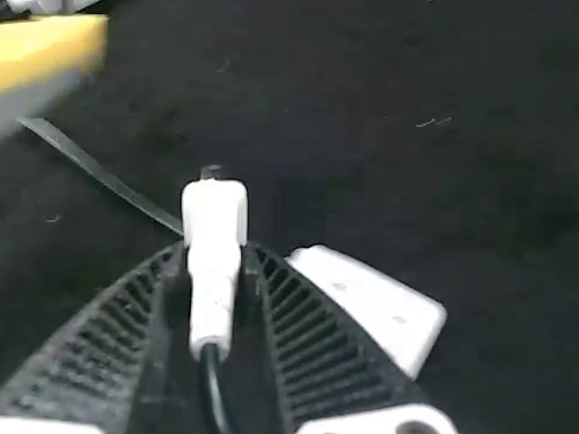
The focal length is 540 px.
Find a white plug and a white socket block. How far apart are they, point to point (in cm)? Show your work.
White plug: pixel (212, 265), depth ≈ 12.3 cm
White socket block: pixel (368, 305), depth ≈ 16.9 cm
Difference in the image plane ≈ 5.0 cm
Depth difference = 16.9 − 12.3 = 4.6 cm
Straight-line distance = √(difference in the image plane² + depth difference²) = √(5.0² + 4.6²) = 6.8 cm
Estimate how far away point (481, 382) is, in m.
0.179
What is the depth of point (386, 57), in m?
0.225
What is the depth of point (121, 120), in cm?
22.1
